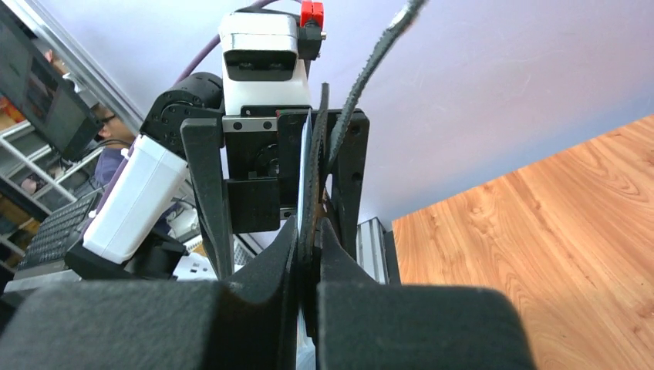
Which one is closer to the lens, the surface at (x=247, y=211) or the surface at (x=139, y=186), in this image? Answer in JSON. Answer: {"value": "surface at (x=247, y=211)"}
what is distance of the surface at (x=284, y=16) to the camera
In cm, please. Answer in JSON. Answer: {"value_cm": 18.8}
how far is it the surface at (x=165, y=29) to the surface at (x=139, y=186)
In cm, please. Answer in JSON. Answer: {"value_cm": 37.5}
Depth reading at the surface at (x=625, y=101)? In cm, please. Answer in JSON. Answer: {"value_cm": 59.2}
Figure out whether the surface at (x=318, y=72) or the surface at (x=561, y=248) is nearer the camera. Answer in JSON. Answer: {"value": "surface at (x=561, y=248)"}
How much distance lies between the surface at (x=561, y=248) and the surface at (x=284, y=16), point to point? In cm, please. Answer in JSON. Answer: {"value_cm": 50.1}
I need the actual distance from the surface at (x=625, y=101) to the surface at (x=318, y=72), not the on-screen one. In cm, please. Answer in JSON. Answer: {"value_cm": 55.7}
